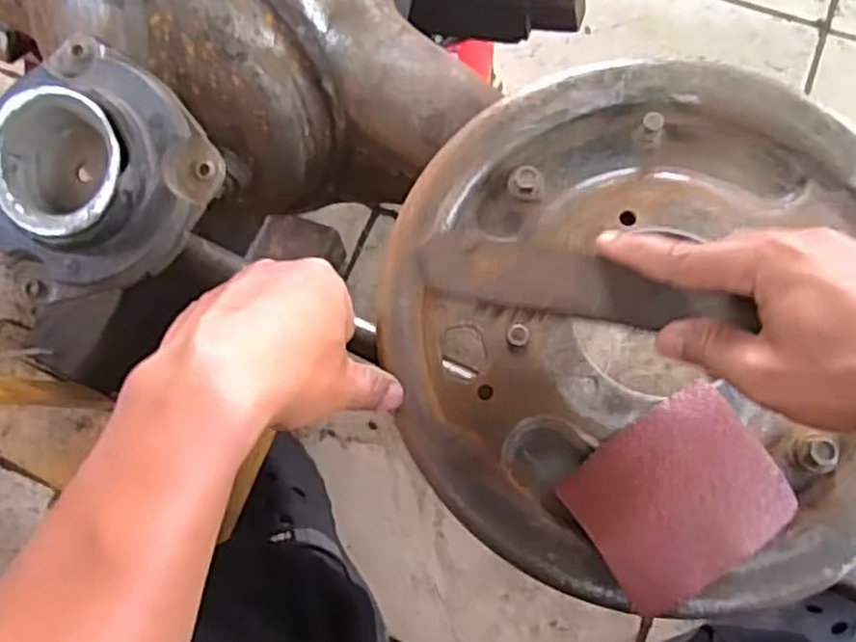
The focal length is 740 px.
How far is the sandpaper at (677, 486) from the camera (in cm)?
37.9
